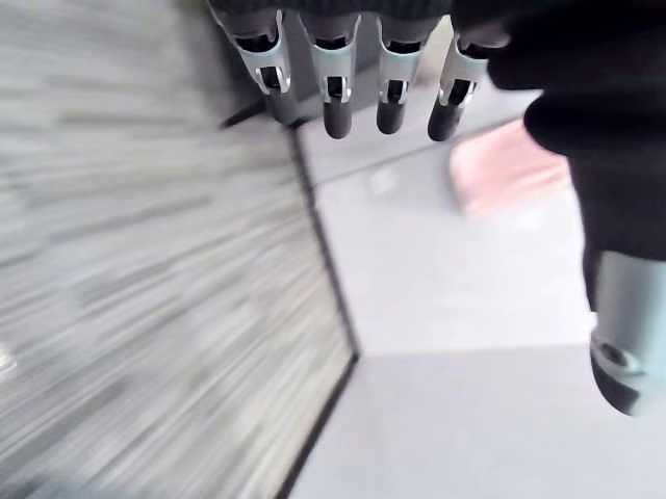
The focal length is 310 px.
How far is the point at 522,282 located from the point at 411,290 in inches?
15.70

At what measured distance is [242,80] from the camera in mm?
1082

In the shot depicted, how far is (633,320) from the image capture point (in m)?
0.079

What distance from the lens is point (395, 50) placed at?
106 millimetres

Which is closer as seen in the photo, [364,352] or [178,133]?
[178,133]

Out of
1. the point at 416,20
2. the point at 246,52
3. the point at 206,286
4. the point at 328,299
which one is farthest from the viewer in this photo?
the point at 328,299

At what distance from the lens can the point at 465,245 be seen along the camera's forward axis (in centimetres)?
115.7

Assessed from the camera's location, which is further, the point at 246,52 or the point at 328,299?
the point at 328,299

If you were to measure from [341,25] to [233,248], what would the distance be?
98.2 cm

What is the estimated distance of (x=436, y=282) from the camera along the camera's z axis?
4.059ft

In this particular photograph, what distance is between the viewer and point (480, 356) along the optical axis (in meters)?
1.195

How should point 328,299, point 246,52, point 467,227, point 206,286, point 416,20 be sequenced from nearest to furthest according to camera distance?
point 416,20
point 246,52
point 206,286
point 467,227
point 328,299

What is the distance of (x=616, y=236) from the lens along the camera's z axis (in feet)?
0.216

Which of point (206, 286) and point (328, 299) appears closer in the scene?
point (206, 286)

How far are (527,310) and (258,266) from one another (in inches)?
38.92

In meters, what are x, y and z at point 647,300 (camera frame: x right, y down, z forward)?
(0.073, 0.011, 0.075)

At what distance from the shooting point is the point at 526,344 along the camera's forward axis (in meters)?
1.180

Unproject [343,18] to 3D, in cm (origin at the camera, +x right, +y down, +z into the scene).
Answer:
(0.1, -7.2, 9.5)

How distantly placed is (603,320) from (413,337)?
1.316 meters

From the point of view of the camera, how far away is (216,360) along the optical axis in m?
0.898

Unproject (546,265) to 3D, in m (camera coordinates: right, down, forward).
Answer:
(0.707, 0.029, 1.083)

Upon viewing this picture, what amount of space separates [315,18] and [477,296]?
1245 mm

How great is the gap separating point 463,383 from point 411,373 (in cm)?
20.9
